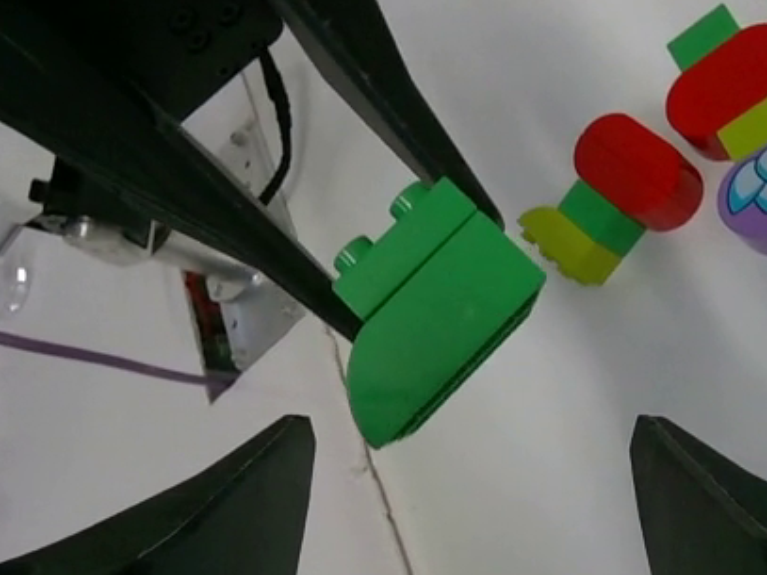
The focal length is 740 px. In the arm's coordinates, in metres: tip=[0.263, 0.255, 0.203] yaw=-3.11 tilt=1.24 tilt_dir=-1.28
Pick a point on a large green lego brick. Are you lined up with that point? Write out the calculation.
Large green lego brick: pixel (473, 293)
Going straight down, the gripper lands at: (471, 433)
Offset right in the picture ≈ 0.009 m
Offset up in the picture ≈ 0.026 m
Picture right, in the arm's axes = (cos(yaw), sin(yaw)) = (cos(-3.11), sin(-3.11)) = (-1.000, -0.032)
Picture up, in the arm's axes = (-sin(yaw), cos(yaw)) = (0.032, -1.000)
Move = offset right × picture right + offset up × picture up = 0.009 × (-1.000, -0.032) + 0.026 × (0.032, -1.000) = (-0.008, -0.026) m
Goal = tip + move = (0.263, 0.255) + (-0.008, -0.026) = (0.255, 0.229) m
Distance to move = √((-0.008)² + (-0.026)²) = 0.027 m
Lined up (within 0.02 m)? 0.027 ≥ 0.02, so no
